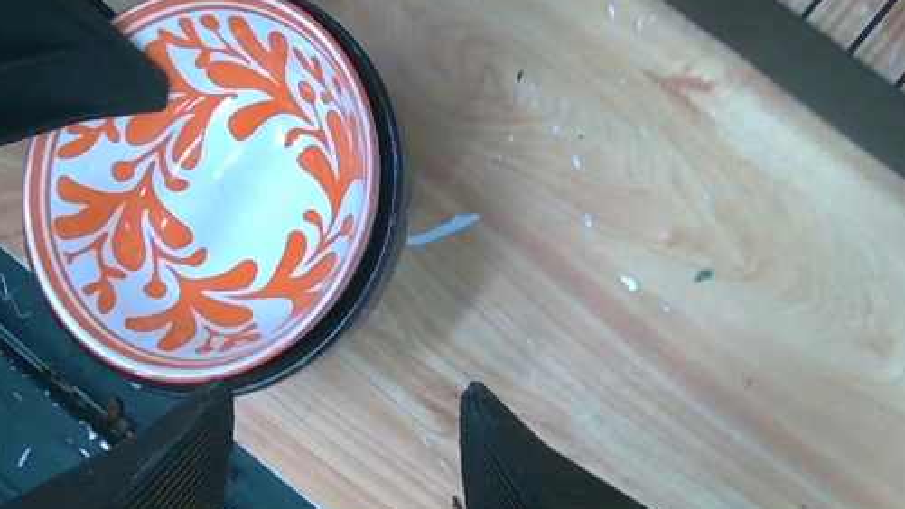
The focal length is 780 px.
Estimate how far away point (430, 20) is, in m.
0.28
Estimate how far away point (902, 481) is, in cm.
26.2
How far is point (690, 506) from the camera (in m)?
0.27
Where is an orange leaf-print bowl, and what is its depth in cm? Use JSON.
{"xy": [199, 201], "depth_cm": 26.6}
